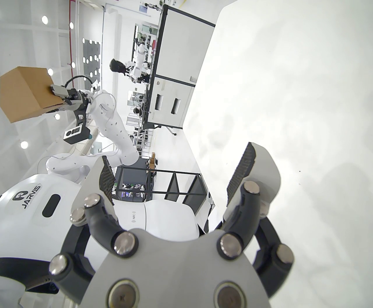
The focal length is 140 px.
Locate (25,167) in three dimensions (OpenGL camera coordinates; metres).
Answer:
(-4.914, -0.519, -4.167)

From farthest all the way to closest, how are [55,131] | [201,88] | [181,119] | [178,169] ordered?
1. [55,131]
2. [178,169]
3. [181,119]
4. [201,88]

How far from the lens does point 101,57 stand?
5.729 m

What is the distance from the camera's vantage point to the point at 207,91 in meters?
0.597

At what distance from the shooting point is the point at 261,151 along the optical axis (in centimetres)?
9.1

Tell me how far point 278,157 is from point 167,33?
34.66 inches

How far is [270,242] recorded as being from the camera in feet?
0.232

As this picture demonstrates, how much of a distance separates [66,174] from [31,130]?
582.7 cm

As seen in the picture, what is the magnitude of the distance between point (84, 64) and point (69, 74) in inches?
30.29

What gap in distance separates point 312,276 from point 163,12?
1.097 m

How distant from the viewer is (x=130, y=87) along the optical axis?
5839mm

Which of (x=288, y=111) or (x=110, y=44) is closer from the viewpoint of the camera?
(x=288, y=111)

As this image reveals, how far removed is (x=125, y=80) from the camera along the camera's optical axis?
18.664 feet

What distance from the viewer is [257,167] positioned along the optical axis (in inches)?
3.25

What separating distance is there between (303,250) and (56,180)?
609 millimetres

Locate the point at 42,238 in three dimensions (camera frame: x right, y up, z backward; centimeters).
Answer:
(-31.7, -20.3, -29.7)

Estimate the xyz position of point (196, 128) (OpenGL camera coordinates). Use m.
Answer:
(0.076, 0.104, -0.659)

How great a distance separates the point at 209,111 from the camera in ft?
1.862

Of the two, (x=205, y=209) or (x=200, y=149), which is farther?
(x=205, y=209)

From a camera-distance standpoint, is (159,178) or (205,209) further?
(159,178)

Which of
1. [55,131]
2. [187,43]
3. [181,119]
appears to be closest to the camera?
[187,43]

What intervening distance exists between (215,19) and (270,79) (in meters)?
2.628

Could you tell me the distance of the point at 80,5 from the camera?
463.1 cm
